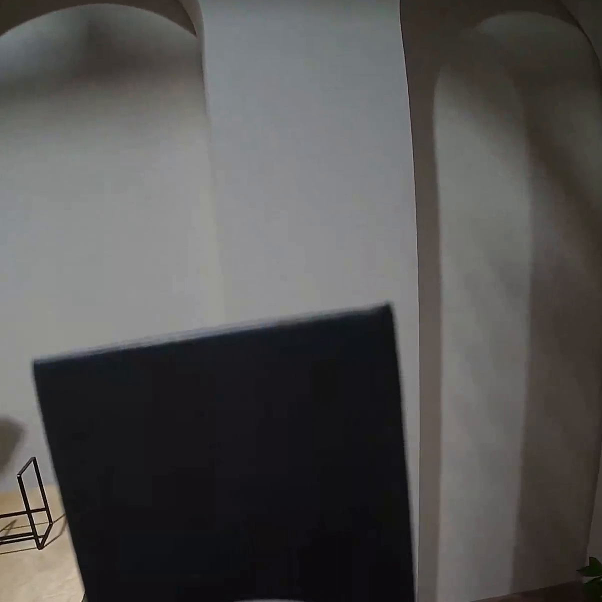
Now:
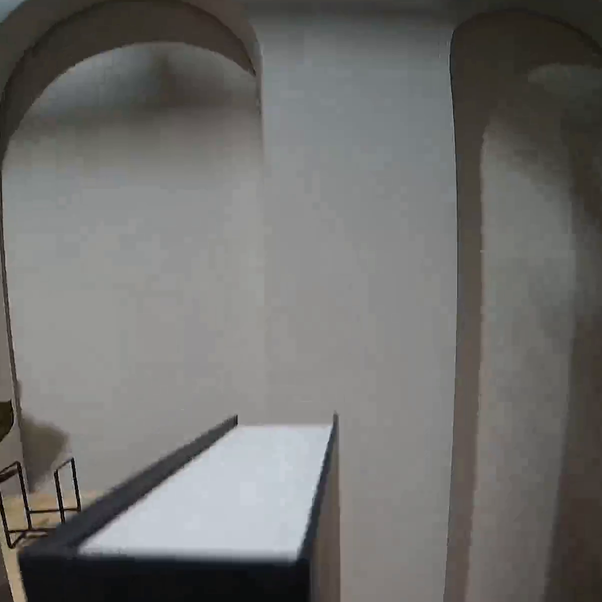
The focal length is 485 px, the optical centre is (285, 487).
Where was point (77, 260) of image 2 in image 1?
[15, 240]
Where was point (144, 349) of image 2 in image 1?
[95, 330]
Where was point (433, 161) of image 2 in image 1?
[386, 118]
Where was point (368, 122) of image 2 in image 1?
[317, 79]
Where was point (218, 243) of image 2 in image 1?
[165, 212]
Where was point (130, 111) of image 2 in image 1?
[62, 79]
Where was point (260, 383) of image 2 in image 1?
hidden
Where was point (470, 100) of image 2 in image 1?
[420, 52]
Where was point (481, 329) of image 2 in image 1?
[441, 288]
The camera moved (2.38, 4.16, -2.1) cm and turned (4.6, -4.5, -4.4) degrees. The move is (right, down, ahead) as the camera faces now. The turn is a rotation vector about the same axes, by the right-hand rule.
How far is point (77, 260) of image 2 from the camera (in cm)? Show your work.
Same point in image 1: (15, 240)
Lens distortion: too large to triangulate
Estimated depth ≈ 134.5 cm
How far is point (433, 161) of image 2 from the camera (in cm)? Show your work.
Same point in image 1: (386, 118)
Lens distortion: too large to triangulate
Estimated depth ≈ 115.9 cm
